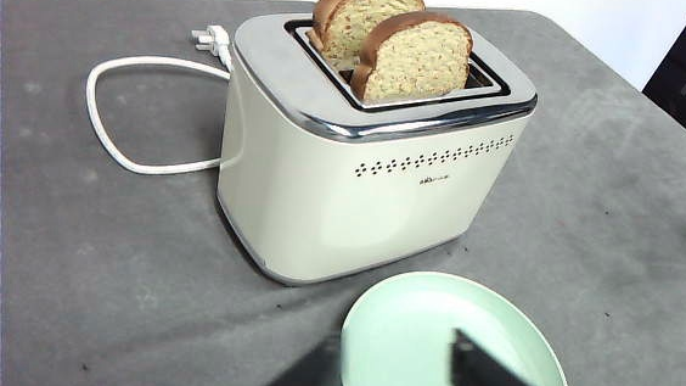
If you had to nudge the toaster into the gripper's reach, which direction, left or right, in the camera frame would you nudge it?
right

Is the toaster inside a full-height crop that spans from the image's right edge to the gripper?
no

